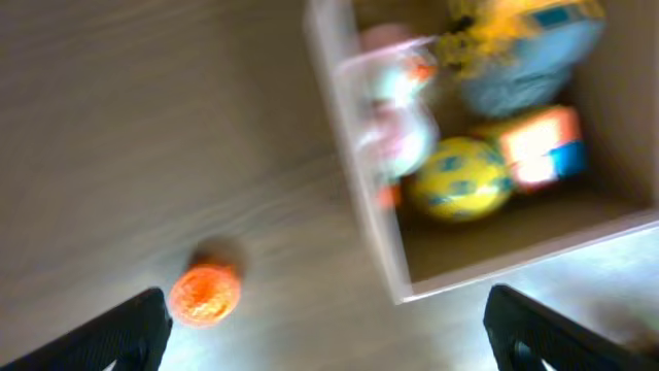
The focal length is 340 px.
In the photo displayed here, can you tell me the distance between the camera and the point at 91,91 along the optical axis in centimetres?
25.2

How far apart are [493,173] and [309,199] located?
0.483 ft

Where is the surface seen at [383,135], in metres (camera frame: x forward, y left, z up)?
(0.233, -0.036, 0.035)

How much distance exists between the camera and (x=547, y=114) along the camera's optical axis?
0.775 ft

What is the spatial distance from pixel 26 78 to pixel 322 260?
0.272m

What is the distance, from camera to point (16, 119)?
0.829 feet

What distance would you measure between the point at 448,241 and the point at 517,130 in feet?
0.310

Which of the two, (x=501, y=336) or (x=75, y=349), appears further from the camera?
(x=501, y=336)

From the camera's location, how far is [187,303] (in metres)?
0.280

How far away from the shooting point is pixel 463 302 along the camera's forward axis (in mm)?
339

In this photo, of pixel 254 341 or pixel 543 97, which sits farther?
pixel 254 341

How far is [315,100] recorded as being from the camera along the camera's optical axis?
0.884 feet

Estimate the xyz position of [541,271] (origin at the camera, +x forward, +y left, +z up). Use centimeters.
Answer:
(33.8, -21.4, -8.7)

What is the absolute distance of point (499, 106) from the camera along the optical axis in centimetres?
23.8

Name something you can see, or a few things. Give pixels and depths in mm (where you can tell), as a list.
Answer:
- orange ball (206, 294): 280 mm
- container (362, 210)

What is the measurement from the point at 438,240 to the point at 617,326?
28.4 cm

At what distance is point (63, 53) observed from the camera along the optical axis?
0.798ft

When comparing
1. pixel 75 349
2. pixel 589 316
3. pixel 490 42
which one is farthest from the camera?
pixel 589 316
